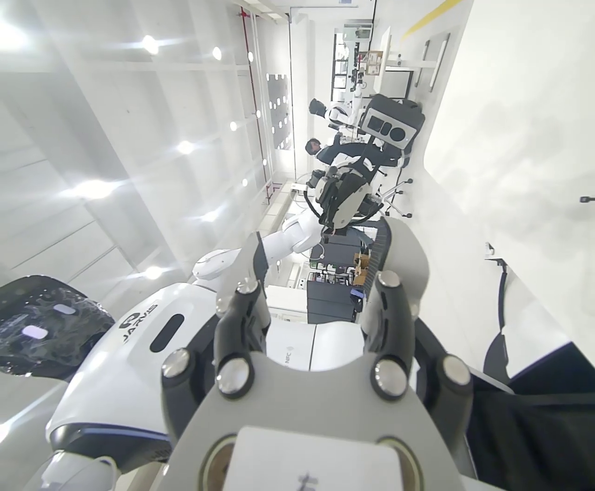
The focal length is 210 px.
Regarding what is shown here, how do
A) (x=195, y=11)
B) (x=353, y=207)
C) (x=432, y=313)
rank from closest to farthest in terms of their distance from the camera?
(x=353, y=207) → (x=432, y=313) → (x=195, y=11)

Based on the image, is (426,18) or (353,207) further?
(426,18)

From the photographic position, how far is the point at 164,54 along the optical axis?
12.686ft

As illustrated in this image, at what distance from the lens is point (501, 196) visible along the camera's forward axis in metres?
0.308

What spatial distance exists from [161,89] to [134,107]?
2.113 ft

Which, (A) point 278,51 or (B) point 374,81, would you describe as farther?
(A) point 278,51

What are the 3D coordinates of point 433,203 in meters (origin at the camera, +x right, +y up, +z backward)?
(1.152, 0.255, -2.005)

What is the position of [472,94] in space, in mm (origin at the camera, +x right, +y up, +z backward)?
(307, 264, -405)

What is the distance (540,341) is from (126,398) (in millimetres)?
878

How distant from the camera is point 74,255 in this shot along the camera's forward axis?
330.8 cm

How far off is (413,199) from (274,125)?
5.680m

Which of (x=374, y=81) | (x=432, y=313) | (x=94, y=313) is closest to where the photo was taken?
(x=94, y=313)

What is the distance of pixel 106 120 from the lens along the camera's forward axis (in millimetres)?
3322

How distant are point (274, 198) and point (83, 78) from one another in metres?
4.897

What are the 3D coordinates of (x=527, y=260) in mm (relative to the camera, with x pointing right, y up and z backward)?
(260, -37, -254)

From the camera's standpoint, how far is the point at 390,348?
66 mm

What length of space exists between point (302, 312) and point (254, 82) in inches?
258.57

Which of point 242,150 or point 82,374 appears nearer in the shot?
point 82,374

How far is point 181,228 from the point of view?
4660 mm

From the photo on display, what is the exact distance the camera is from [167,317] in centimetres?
39.4

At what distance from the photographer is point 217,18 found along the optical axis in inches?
184.55

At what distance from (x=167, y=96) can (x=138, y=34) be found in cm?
89.9

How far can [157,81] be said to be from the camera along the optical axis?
385.8 centimetres
